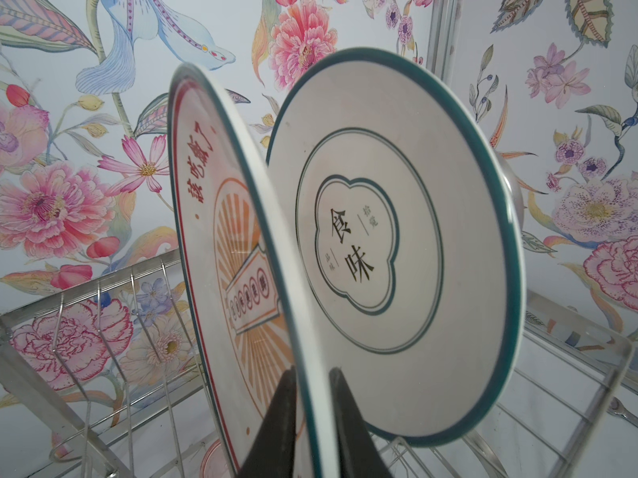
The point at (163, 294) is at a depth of 44.5 cm.
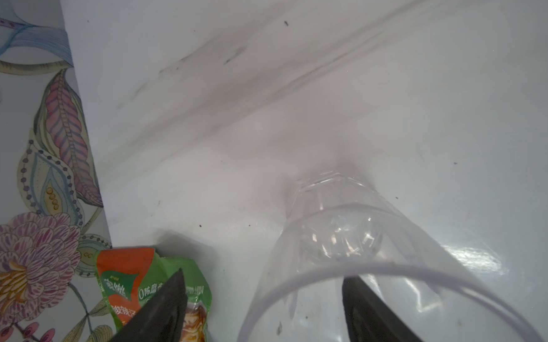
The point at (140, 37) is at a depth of 13.3 cm.
